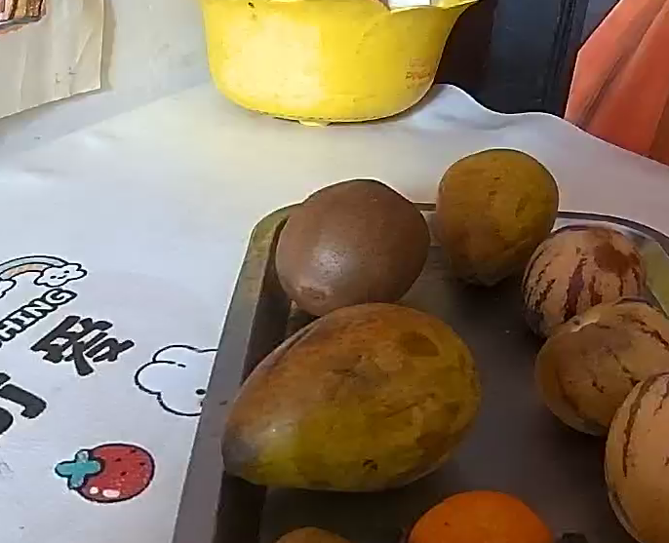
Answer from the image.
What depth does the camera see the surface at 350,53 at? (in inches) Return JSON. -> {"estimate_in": 17.9}
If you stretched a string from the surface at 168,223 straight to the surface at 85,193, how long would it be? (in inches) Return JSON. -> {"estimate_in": 2.6}
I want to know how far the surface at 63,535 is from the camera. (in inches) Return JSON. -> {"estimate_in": 7.2}
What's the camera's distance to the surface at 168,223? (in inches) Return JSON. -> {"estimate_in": 14.2}
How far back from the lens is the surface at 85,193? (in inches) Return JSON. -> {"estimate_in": 15.3}
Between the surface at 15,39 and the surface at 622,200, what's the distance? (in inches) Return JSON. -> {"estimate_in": 15.7}
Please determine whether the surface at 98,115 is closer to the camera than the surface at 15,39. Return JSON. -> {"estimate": false}
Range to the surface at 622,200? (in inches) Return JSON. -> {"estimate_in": 17.2}
